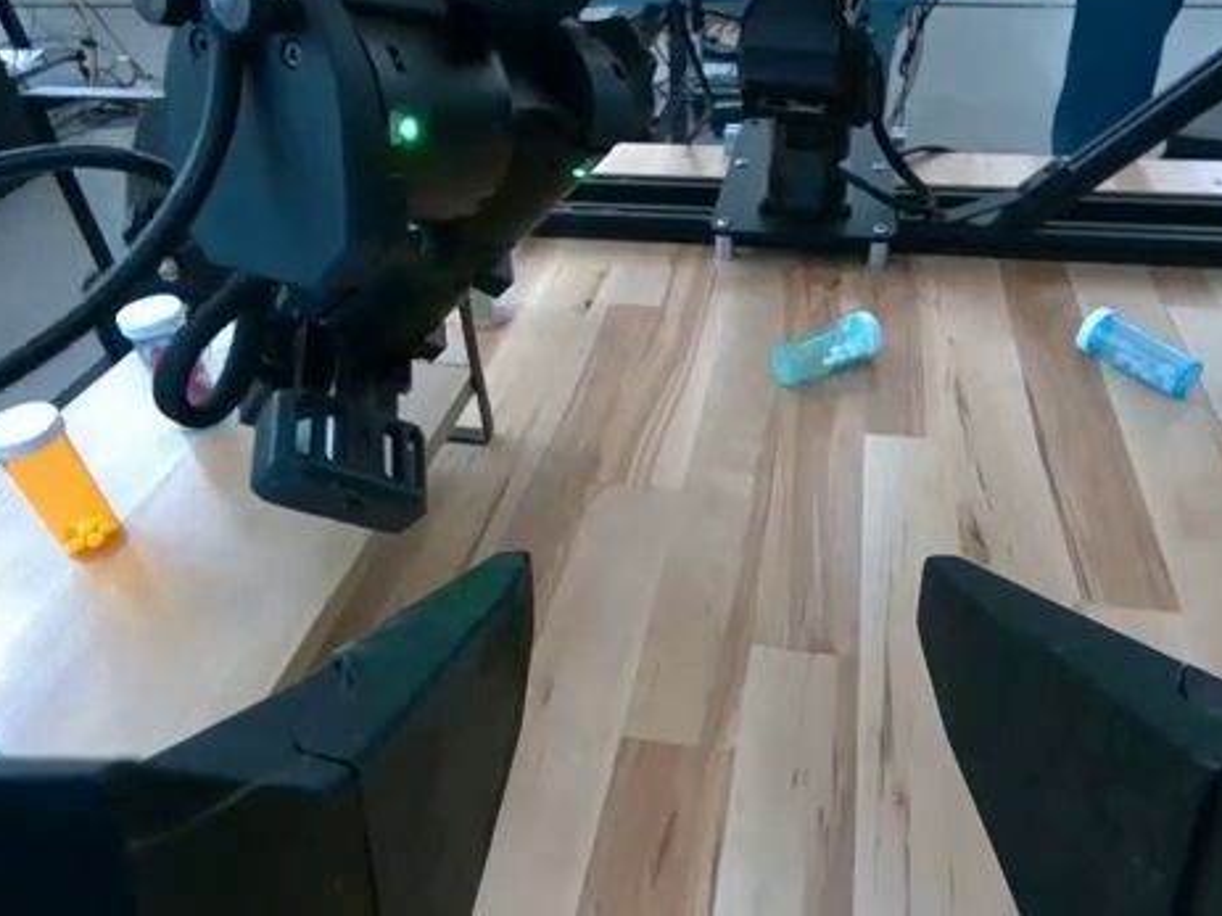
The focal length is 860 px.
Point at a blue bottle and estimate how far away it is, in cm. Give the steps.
Location: (845, 344)
Edges: (775, 368), (879, 329)
Span in pixels = √((879 − 775)² + (368 − 329)²) = 111 px
Physical span ≈ 6.2 cm
Depth = focal length × physical span ÷ span in pixels = 860 × 6.2 ÷ 111 = 48.0 cm
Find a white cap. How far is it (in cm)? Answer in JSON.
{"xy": [17, 431], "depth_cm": 31.2}
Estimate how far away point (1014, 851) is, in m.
0.085
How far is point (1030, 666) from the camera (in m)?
0.081
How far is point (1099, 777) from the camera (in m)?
0.072
